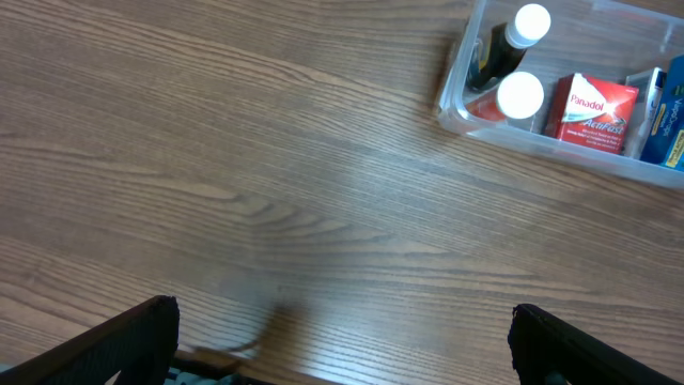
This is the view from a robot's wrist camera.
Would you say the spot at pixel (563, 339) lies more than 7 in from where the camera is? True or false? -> False.
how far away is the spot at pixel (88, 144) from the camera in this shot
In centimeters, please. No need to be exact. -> Approx. 40 cm.
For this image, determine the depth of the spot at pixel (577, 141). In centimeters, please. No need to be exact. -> Approx. 37 cm.
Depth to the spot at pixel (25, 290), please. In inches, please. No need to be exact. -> Approx. 16 in.
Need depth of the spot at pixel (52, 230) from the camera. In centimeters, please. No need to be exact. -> Approx. 40 cm.
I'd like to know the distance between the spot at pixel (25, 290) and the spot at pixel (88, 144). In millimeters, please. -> Approx. 184 mm.
